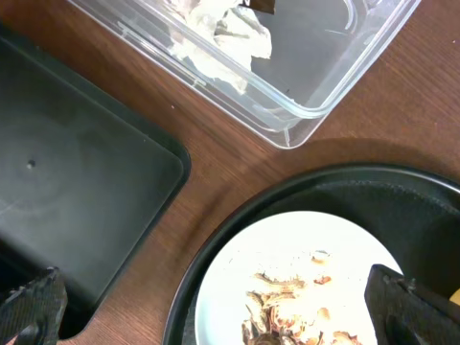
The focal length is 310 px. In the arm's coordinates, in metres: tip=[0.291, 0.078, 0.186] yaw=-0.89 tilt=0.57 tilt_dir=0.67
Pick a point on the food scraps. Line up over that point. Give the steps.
Food scraps: at (284, 307)
Spot straight below the gripper: (215, 234)
Offset right in the image ≈ 0.062 m
Offset up in the image ≈ -0.063 m
Image right, in the arm's axes = (cos(yaw), sin(yaw)) = (cos(-0.89), sin(-0.89)) = (0.629, -0.777)
Image up, in the arm's axes = (-sin(yaw), cos(yaw)) = (0.777, 0.629)
Move = offset right × image right + offset up × image up = 0.062 × (0.629, -0.777) + (-0.063) × (0.777, 0.629) = (-0.010, -0.088) m
Goal = tip + move = (0.291, 0.078) + (-0.010, -0.088) = (0.281, -0.010) m
Distance to move = √((-0.010)² + (-0.088)²) = 0.089 m
Lined up before the move (within 0.02 m)? 0.089 ≥ 0.02, so no
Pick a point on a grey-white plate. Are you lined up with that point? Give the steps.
Grey-white plate: at (295, 254)
Spot straight below the gripper: (215, 234)
Offset right in the image ≈ 0.073 m
Offset up in the image ≈ -0.018 m
Image right, in the arm's axes = (cos(yaw), sin(yaw)) = (cos(-0.89), sin(-0.89)) = (0.629, -0.777)
Image up, in the arm's axes = (-sin(yaw), cos(yaw)) = (0.777, 0.629)
Move = offset right × image right + offset up × image up = 0.073 × (0.629, -0.777) + (-0.018) × (0.777, 0.629) = (0.032, -0.068) m
Goal = tip + move = (0.291, 0.078) + (0.032, -0.068) = (0.323, 0.010) m
Distance to move = √(0.032² + (-0.068)²) = 0.075 m
Lined up (within 0.02 m)? 0.075 ≥ 0.02, so no
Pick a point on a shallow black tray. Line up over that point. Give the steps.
Shallow black tray: at (27, 172)
Spot straight below the gripper: (215, 234)
Offset right in the image ≈ -0.178 m
Offset up in the image ≈ 0.053 m
Image right, in the arm's axes = (cos(yaw), sin(yaw)) = (cos(-0.89), sin(-0.89)) = (0.629, -0.777)
Image up, in the arm's axes = (-sin(yaw), cos(yaw)) = (0.777, 0.629)
Move = offset right × image right + offset up × image up = -0.178 × (0.629, -0.777) + 0.053 × (0.777, 0.629) = (-0.071, 0.172) m
Goal = tip + move = (0.291, 0.078) + (-0.071, 0.172) = (0.220, 0.250) m
Distance to move = √((-0.071)² + 0.172²) = 0.186 m
Lined up before the move (within 0.02 m)? 0.186 ≥ 0.02, so no
